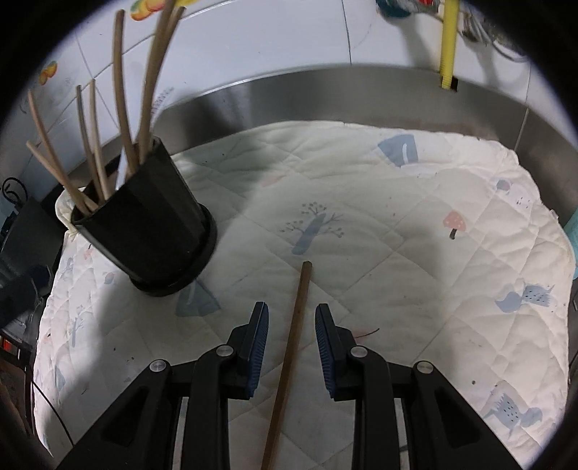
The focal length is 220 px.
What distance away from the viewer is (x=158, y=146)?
13.0cm

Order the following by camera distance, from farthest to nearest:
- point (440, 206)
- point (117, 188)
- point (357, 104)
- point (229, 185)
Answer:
point (229, 185) > point (357, 104) > point (440, 206) > point (117, 188)

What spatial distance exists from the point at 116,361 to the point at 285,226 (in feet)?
0.733

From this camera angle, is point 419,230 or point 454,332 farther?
point 419,230

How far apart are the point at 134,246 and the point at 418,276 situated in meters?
0.218

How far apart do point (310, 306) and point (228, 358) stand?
0.091m

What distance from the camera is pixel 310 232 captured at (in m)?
0.192

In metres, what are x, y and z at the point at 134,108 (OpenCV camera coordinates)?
(-0.215, -0.195, 0.202)

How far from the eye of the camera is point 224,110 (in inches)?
8.15

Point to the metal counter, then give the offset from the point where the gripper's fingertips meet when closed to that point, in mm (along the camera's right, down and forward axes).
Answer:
[325,94], offset (37, -204, 66)

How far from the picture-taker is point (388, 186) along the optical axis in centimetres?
20.2

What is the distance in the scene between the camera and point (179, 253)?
6.74 inches

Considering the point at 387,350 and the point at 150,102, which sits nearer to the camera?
the point at 150,102

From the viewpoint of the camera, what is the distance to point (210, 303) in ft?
0.567

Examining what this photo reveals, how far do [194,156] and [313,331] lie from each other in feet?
0.807

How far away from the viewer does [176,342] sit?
0.514 ft

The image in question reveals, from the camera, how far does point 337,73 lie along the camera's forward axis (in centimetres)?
17.4

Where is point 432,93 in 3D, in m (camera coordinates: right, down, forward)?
(0.170, -0.186, 0.173)
